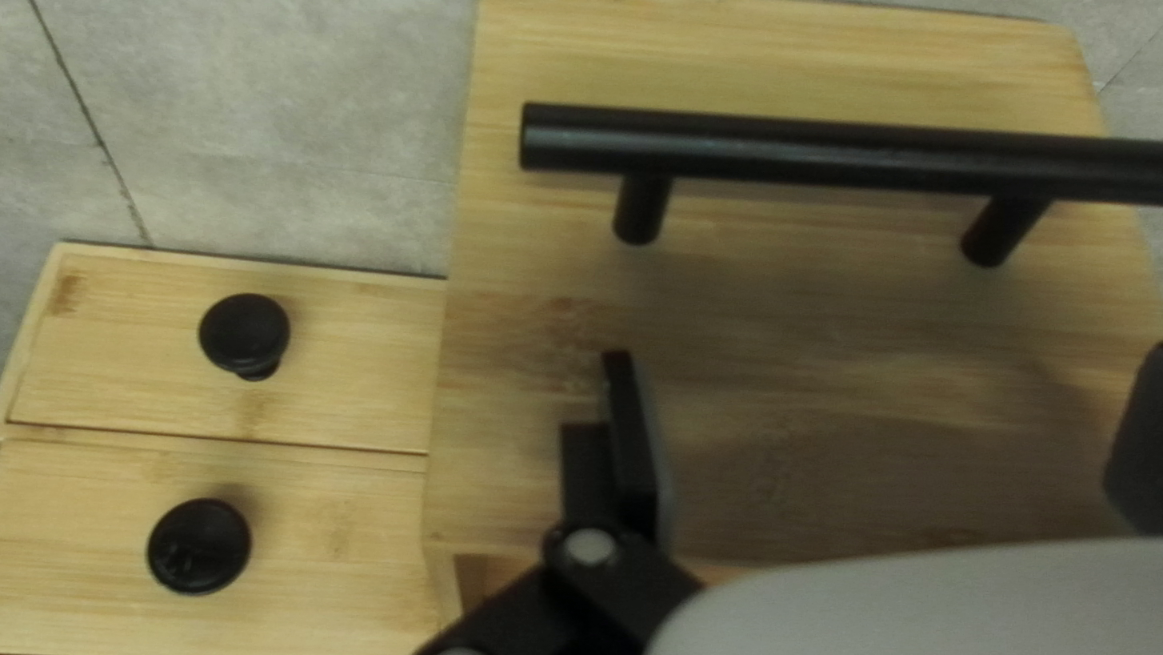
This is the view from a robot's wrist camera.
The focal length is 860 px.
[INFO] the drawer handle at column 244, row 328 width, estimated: 1.3 inches.
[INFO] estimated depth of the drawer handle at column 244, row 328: 12.5 inches.
